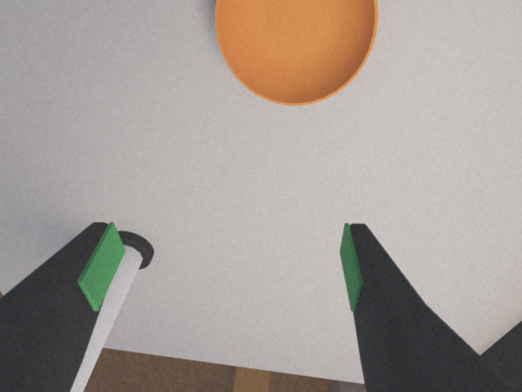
The bowl located at (295,45), left or right of the fingertips, and how much? I need it in cm. -> right: 3.8 cm
The spot at pixel (345,217), left or right of the fingertips, and how much? I need it in cm. -> right: 12.9 cm
The spot at pixel (519,60), left or right of the fingertips, and how much? I need it in cm. -> right: 28.9 cm
The spot at pixel (282,115), left or right of the fingertips, and how much? I need it in cm. -> right: 2.5 cm
The bowl located at (295,45): how far in front of the fingers, along the direction the hand points? I need it in cm. -> about 31.9 cm
What's the distance from my viewpoint to the spot at pixel (519,60)? I need it in cm. -> about 37.9 cm
Checking: how far is the spot at pixel (345,217) from my camera right now? I need it in cm. -> about 55.0 cm
